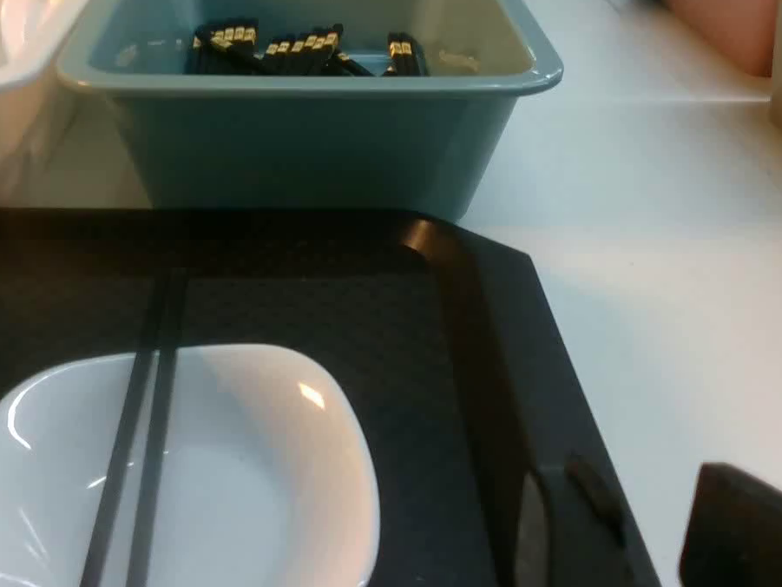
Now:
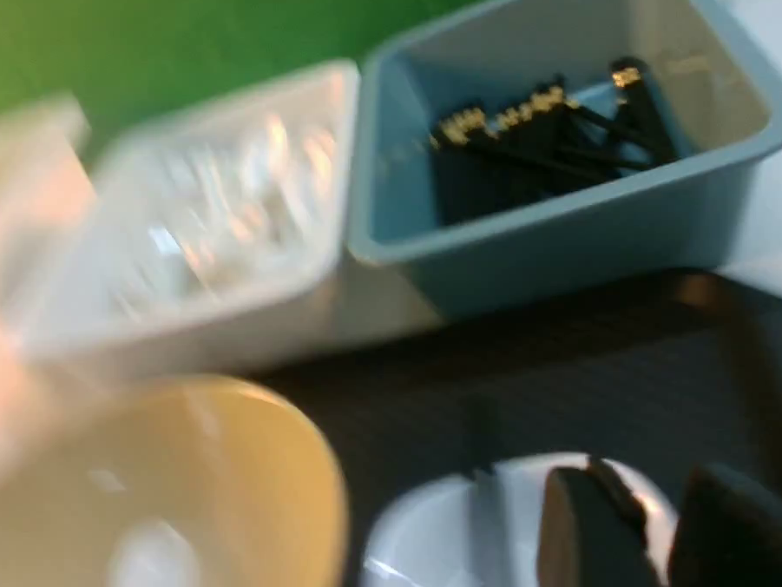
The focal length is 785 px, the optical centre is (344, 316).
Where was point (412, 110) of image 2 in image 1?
[182, 9]
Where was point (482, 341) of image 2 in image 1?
[192, 235]
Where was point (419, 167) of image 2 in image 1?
[173, 62]
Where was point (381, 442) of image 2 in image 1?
[37, 310]
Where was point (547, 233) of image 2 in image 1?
[291, 122]
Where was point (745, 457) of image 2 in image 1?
[434, 388]
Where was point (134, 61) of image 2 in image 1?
out of view
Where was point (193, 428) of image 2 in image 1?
out of view
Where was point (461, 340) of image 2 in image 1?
[168, 230]
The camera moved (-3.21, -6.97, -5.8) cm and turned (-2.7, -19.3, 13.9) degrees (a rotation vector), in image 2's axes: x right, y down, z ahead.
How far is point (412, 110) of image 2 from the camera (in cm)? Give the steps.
In image 1: (182, 9)
Lens distortion: small
With the camera's turn undone = (182, 9) rotated by (2.7, 19.3, -13.9) degrees = (373, -9)
Disparity in y = -9 - 110 = -119 px
Pixels from centre = -9 - 316 = -325 px
Depth = (focal length × move down - pixels from centre × move ahead) / disparity = (785 × (-6.97) - (-325) × (-5.8)) / (-119) = (-5471.45 - 1885) / (-119) = -7356.45 / (-119) = 61.8 cm
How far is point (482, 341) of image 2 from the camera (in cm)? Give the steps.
In image 1: (192, 235)
Lens distortion: small
With the camera's turn undone = (192, 235) rotated by (2.7, 19.3, -13.9) degrees = (437, 205)
Disparity in y = 205 - 341 = -136 px
Pixels from centre = 205 - 316 = -111 px
Depth = (focal length × move down - pixels from centre × move ahead) / disparity = (785 × (-6.97) - (-111) × (-5.8)) / (-136) = (-5471.45 - 643.8) / (-136) = -6115.25 / (-136) = 45.0 cm
